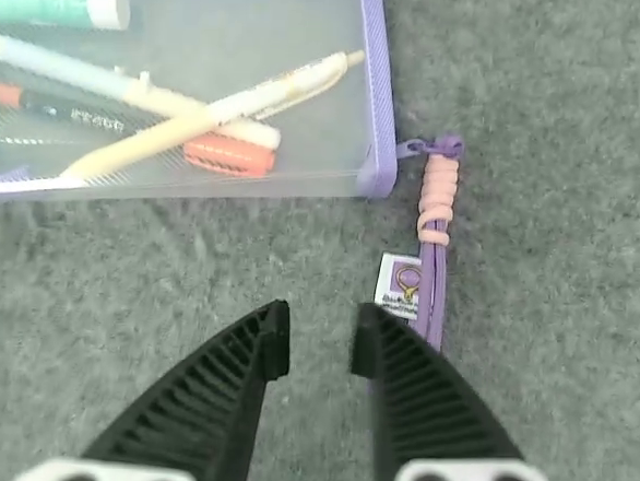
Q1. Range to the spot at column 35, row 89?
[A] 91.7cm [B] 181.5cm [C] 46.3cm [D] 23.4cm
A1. D

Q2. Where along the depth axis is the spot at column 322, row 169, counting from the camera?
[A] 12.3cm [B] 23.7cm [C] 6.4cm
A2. B

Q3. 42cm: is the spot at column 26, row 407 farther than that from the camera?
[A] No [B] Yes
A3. A

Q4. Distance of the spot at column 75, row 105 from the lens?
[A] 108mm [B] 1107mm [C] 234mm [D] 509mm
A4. C

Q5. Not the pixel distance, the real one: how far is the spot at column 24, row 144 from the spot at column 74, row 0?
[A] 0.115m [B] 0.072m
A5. B

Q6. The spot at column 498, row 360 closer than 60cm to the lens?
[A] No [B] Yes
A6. B

